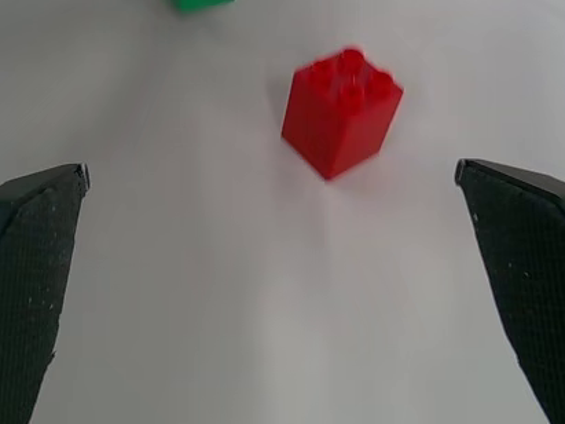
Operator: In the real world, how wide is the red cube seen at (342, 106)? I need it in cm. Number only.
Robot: 4.7
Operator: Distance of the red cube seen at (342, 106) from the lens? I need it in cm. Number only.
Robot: 19.9
